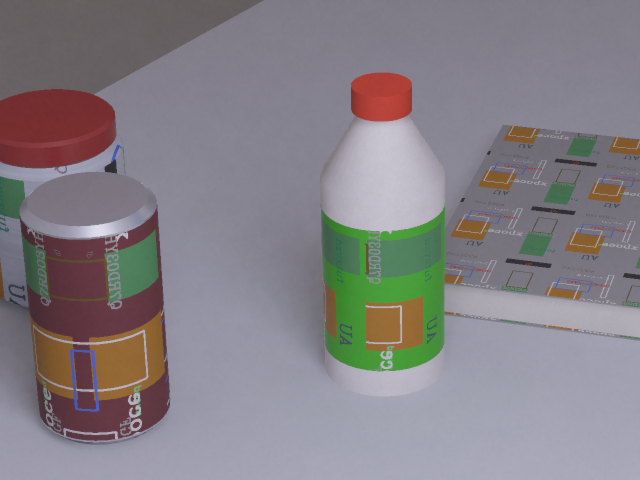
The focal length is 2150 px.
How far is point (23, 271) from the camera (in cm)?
116.7
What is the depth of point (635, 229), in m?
1.209
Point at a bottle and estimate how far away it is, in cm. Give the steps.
Location: (383, 246)
Edge pixels: (382, 72), (382, 395)
Span in pixels = 395 - 72 = 323 px
Actual span ≈ 16.6 cm
Depth = focal length · actual span / span in pixels = 2150 · 16.6 / 323 = 110.5 cm
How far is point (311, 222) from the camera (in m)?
1.271
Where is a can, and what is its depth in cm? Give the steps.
Location: (96, 306)
Edge pixels: (84, 172), (111, 443)
Span in pixels = √((111 - 84)² + (443 - 172)²) = 272 px
Actual span ≈ 13.4 cm
Depth = focal length · actual span / span in pixels = 2150 · 13.4 / 272 = 105.9 cm
